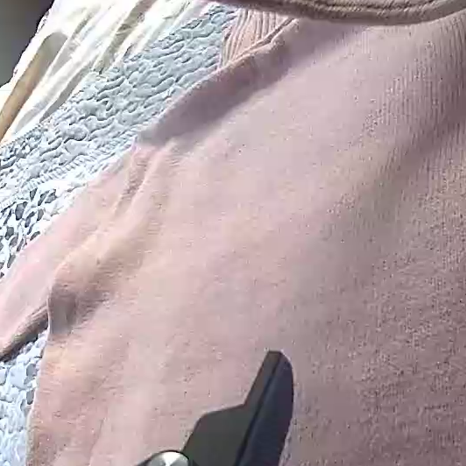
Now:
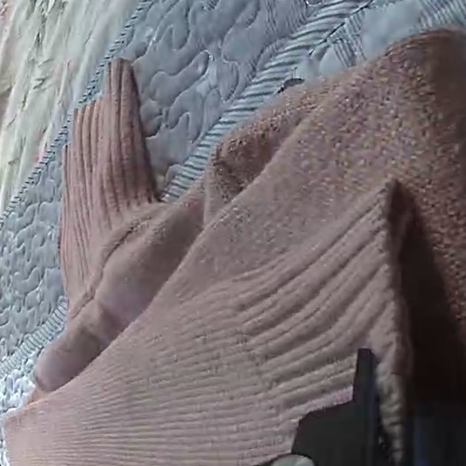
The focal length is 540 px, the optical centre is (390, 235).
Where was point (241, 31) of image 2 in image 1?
out of view
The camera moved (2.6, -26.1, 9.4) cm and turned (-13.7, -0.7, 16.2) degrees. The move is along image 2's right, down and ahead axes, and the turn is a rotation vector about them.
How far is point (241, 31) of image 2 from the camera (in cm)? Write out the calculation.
Same point in image 1: out of view, so can't triangulate
Estimated depth ≈ 23.7 cm
